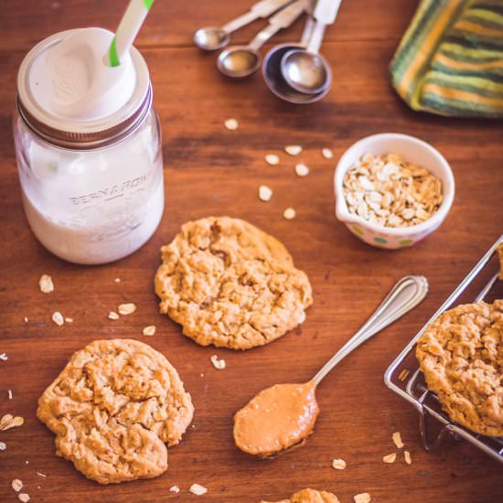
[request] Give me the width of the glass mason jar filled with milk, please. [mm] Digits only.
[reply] 80
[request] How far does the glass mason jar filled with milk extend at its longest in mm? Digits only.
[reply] 131
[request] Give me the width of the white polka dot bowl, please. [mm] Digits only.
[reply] 75
